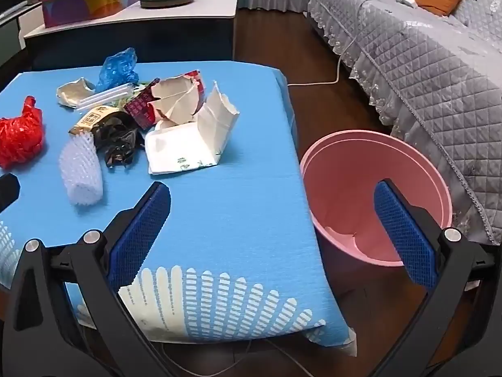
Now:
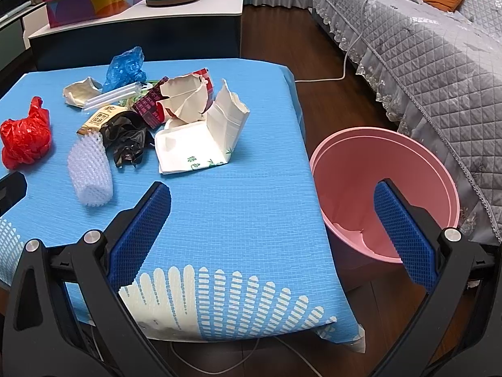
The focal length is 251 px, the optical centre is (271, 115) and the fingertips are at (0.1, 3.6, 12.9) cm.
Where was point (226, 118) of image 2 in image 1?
[216, 119]
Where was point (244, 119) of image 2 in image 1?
[233, 120]
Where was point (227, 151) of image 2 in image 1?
[217, 153]
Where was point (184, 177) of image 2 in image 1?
[174, 177]
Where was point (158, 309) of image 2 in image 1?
[146, 310]
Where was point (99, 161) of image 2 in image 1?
[90, 160]
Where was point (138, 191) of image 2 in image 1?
[128, 191]
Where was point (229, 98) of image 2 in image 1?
[218, 99]
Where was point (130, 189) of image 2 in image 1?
[120, 189]
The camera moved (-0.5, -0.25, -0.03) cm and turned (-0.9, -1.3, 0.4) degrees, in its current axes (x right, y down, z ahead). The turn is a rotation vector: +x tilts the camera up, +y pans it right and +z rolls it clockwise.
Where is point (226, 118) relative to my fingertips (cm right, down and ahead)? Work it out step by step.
In image 1: (216, 119)
Lens distortion: small
Without the rotation = (216, 119) rotated by (0.9, 1.3, -0.4) degrees = (222, 115)
Disparity in x = 222 - 226 = -4 px, too small to triangulate
Estimated depth ≈ 28.4 cm
Right of the camera = (x - centre x) * depth / focal length = (226 - 271) * 28.4 / 251 = -5.1 cm
Down from the camera = (y - centre y) * depth / focal length = (118 - 115) * 28.4 / 251 = 0.3 cm
Offset = (right, down, depth) - fingertips = (-5.1, 0.3, 28.4) - (0.1, 3.6, 12.9) = (-5.2, -3.3, 15.5) cm
Between the fingers? no
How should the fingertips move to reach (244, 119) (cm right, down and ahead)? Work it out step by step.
In image 1: (233, 120)
Lens distortion: small
Without the rotation = (233, 120) rotated by (0.9, 1.3, -0.4) degrees = (239, 116)
Disparity in x = 239 - 244 = -5 px, too small to triangulate
Estimated depth ≈ 27.2 cm
Right of the camera = (x - centre x) * depth / focal length = (244 - 271) * 27.2 / 251 = -2.9 cm
Down from the camera = (y - centre y) * depth / focal length = (119 - 115) * 27.2 / 251 = 0.4 cm
Offset = (right, down, depth) - fingertips = (-2.9, 0.4, 27.2) - (0.1, 3.6, 12.9) = (-3.0, -3.2, 14.3) cm
Between the fingers? no
